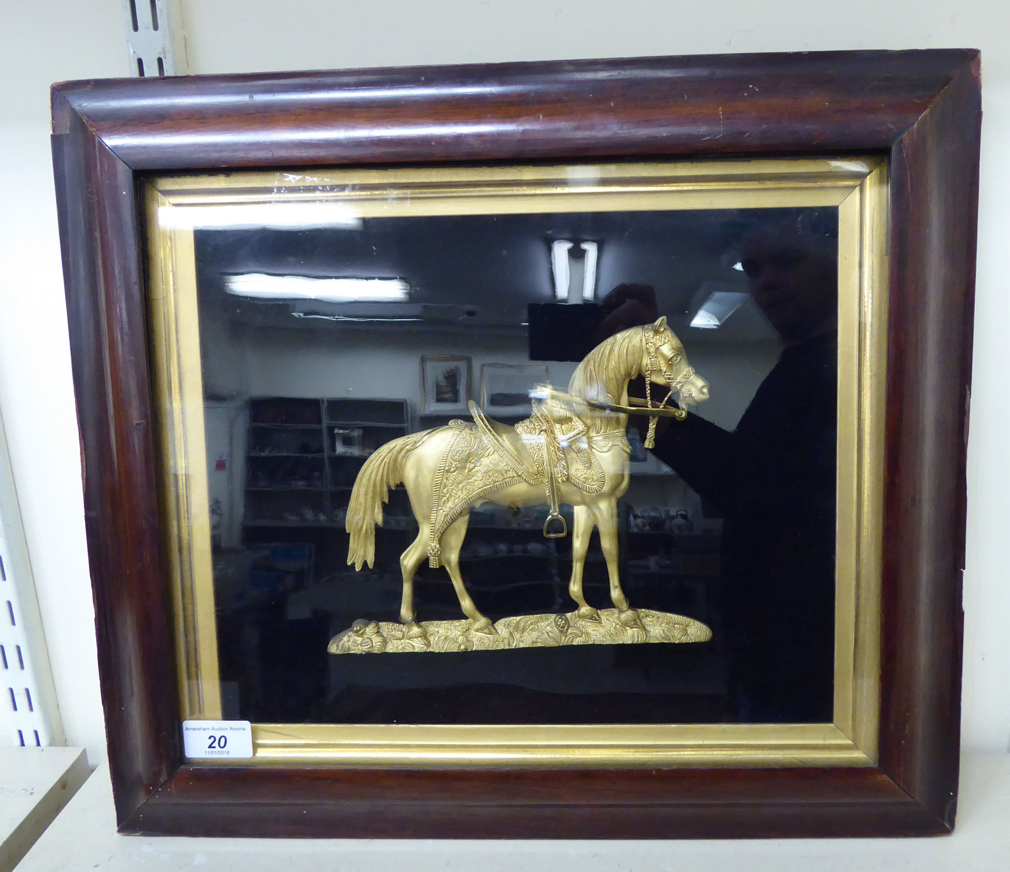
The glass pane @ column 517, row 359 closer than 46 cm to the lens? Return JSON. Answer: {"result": true}
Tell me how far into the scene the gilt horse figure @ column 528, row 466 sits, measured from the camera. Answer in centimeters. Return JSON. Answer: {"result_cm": 37.2}
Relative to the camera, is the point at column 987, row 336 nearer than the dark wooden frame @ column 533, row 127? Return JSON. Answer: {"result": false}
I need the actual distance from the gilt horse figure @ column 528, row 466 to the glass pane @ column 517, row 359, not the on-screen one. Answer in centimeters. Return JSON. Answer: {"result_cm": 5.8}
